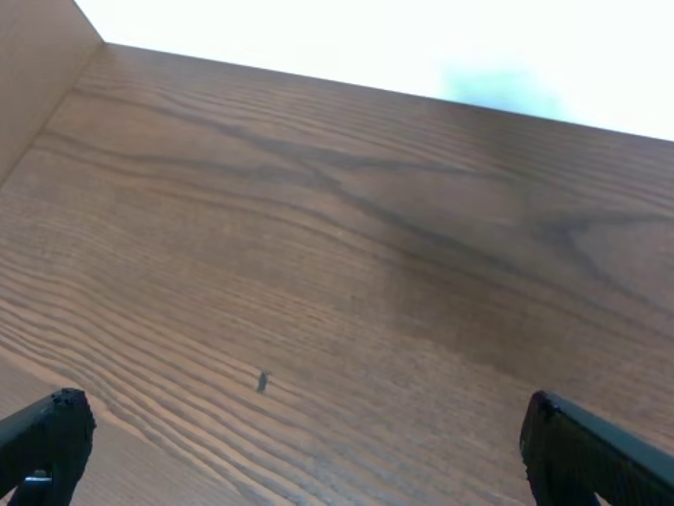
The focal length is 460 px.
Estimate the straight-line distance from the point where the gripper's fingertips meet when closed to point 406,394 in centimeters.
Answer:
23.5

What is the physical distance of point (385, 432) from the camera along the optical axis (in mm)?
307

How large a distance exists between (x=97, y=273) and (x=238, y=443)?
0.657ft

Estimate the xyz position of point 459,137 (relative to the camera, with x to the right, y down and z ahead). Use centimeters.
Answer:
(10.2, -9.7, 39.3)

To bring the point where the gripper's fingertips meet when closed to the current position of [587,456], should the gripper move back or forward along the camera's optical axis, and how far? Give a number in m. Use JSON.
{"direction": "back", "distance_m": 0.022}

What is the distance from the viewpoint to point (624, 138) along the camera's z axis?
369mm

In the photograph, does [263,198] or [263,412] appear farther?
[263,198]

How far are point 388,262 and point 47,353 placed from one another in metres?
0.296

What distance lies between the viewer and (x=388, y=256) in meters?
0.358

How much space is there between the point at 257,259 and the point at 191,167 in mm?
123

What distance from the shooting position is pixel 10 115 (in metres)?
0.443

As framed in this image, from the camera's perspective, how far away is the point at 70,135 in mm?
468

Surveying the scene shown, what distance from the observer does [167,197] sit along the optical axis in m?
0.414

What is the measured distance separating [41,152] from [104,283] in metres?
0.193

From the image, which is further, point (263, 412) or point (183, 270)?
point (183, 270)

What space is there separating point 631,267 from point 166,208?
0.371 meters

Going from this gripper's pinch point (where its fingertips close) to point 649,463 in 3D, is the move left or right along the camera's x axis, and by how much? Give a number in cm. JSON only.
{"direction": "right", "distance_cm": 5.3}

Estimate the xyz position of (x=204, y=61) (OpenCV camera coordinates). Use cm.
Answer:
(-14.3, -20.7, 48.0)

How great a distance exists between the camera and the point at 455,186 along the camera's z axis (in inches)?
14.73

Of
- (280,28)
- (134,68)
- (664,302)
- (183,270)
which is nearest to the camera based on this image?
(664,302)

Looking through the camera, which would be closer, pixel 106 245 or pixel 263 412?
pixel 263 412

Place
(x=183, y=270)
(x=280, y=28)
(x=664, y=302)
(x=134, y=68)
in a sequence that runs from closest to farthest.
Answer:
(x=664, y=302) → (x=183, y=270) → (x=280, y=28) → (x=134, y=68)

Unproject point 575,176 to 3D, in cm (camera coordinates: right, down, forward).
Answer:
(18.1, -5.8, 36.3)

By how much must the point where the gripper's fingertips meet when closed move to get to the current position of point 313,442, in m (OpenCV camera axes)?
(-0.007, 0.095, 0.215)

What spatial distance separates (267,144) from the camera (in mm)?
421

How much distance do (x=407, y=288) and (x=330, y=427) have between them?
0.114 meters

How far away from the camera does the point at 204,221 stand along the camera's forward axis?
0.397 m
